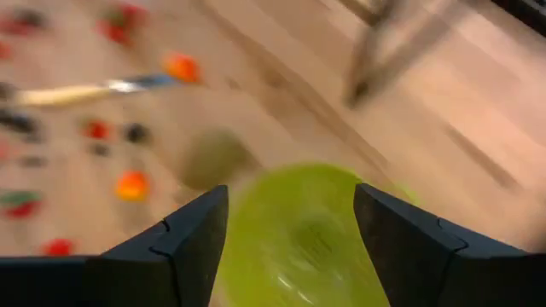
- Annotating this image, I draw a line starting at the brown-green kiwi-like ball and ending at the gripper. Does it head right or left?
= right
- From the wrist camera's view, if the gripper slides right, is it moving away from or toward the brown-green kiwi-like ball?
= away from
